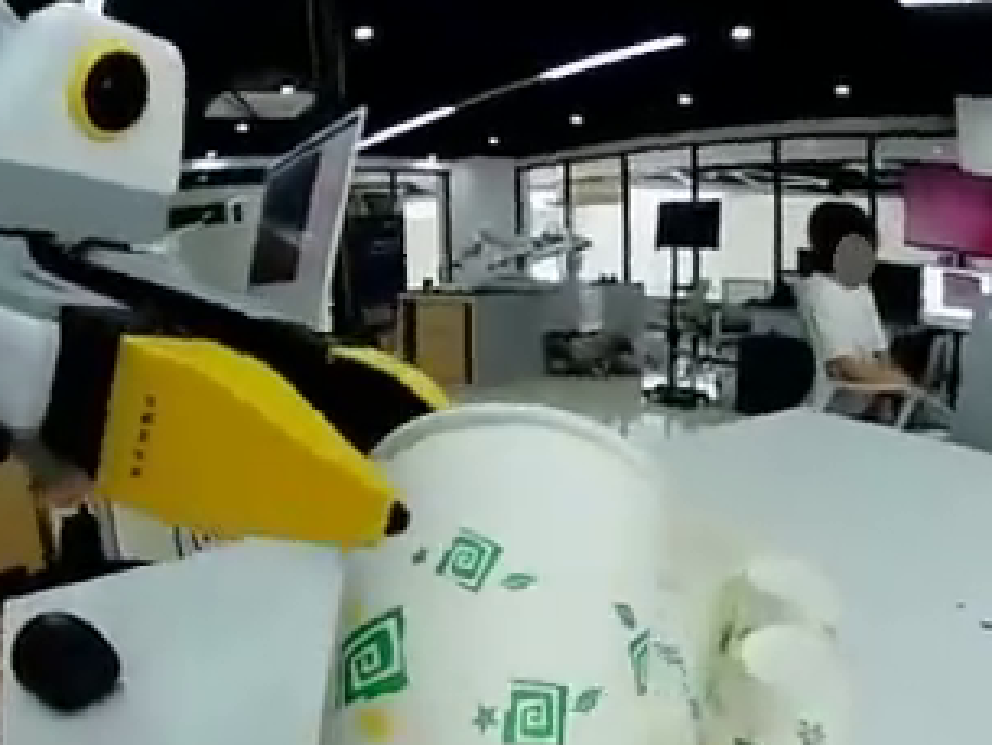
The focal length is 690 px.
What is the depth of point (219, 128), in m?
5.253
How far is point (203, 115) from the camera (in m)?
4.878
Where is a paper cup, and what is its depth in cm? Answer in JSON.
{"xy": [486, 733], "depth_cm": 8.9}
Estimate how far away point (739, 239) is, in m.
5.003
